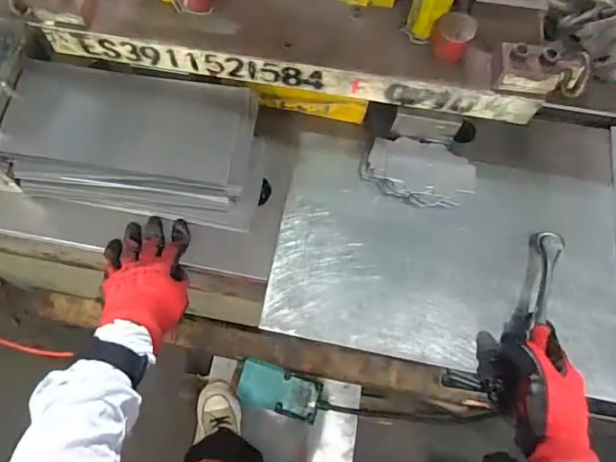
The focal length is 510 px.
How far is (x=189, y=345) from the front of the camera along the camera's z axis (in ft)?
4.35

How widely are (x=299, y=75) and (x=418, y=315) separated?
1.013ft

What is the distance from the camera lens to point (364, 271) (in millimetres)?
614

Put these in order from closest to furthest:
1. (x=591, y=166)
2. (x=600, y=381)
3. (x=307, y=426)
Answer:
(x=600, y=381) < (x=591, y=166) < (x=307, y=426)

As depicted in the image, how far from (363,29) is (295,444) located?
105.6cm

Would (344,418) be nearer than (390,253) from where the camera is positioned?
No

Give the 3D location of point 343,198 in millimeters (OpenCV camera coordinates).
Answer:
(43, -42, 637)

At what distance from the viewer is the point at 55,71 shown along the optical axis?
0.55m

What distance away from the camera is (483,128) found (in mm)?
701

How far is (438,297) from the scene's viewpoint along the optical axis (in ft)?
2.02

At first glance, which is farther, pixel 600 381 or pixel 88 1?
pixel 600 381

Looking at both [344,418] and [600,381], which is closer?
[600,381]

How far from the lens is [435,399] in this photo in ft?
4.18

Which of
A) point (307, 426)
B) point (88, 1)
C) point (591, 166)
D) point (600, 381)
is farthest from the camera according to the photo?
point (307, 426)

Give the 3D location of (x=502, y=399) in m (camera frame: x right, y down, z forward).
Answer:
(0.196, 0.169, 0.548)

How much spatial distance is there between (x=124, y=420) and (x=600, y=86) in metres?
0.75

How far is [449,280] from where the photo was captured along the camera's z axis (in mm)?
630

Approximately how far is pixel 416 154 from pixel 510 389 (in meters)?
0.28

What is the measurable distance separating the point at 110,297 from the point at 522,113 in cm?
48.7

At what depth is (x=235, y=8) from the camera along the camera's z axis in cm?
55.7

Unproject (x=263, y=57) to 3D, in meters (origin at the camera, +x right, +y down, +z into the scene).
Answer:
(-0.051, -0.200, 0.563)

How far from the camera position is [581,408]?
1.662ft

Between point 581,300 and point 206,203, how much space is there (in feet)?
1.51
